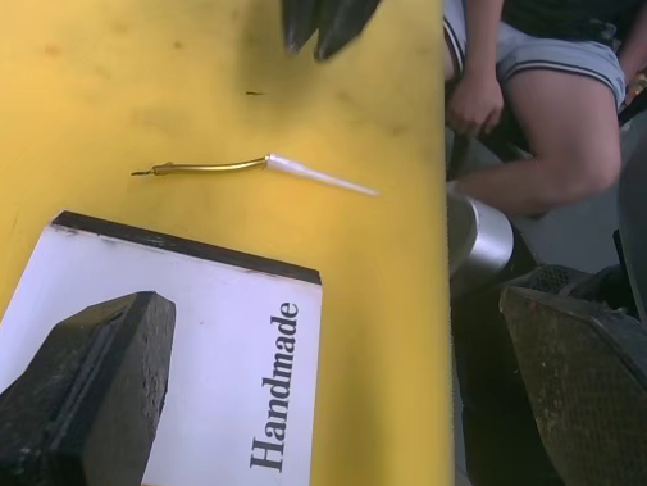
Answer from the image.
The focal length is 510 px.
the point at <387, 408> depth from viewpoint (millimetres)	155
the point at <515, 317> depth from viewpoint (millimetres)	101
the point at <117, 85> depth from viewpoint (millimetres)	190
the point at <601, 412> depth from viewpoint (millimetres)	73
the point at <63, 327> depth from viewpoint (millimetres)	73
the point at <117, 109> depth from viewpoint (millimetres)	183
